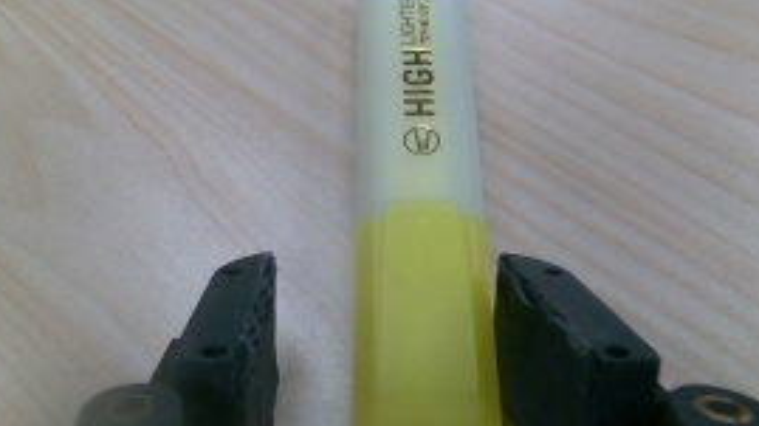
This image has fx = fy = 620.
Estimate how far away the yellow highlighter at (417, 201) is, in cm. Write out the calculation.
Physical size ≈ 2.4 cm
Endpoints: (356, 201), (483, 201)
Apparent size = 483 − 356 = 127 px
Distance from the camera = focal length × physical size / apparent size = 620 × 2.4 / 127 = 11.7 cm
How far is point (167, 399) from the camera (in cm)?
6.8
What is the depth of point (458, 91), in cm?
12.5
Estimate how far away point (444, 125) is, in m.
0.120
